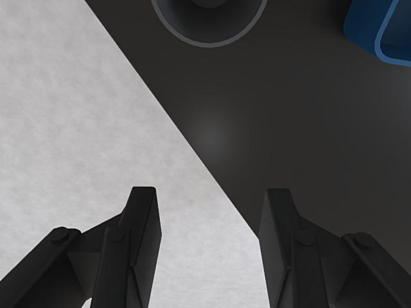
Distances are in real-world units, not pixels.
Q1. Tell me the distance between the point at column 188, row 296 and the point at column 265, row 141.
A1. 2.203 m

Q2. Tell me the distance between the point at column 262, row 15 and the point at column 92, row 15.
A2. 0.983 m

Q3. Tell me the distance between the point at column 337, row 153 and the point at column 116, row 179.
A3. 1.324 m

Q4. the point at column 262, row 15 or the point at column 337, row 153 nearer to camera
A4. The point at column 262, row 15

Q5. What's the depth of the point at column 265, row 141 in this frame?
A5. 0.334 m

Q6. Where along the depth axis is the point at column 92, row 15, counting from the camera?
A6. 1.026 m

